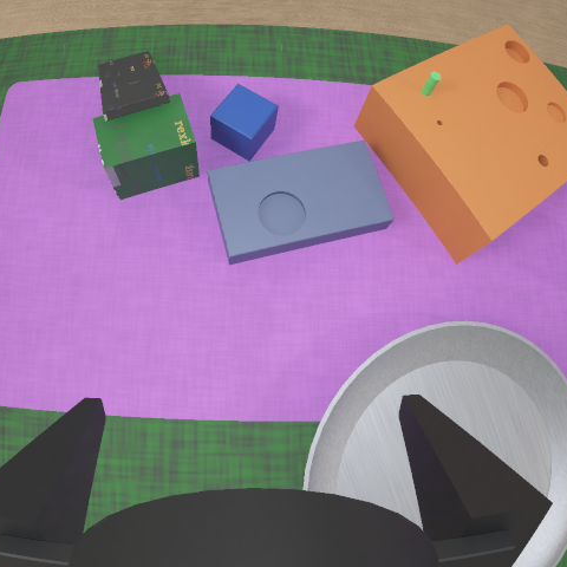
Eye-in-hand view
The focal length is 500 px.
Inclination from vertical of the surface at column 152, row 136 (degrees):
90
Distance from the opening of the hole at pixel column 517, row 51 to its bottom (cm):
1.1
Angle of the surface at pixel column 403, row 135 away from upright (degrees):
0
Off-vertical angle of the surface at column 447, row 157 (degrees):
90
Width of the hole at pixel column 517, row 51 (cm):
2.6
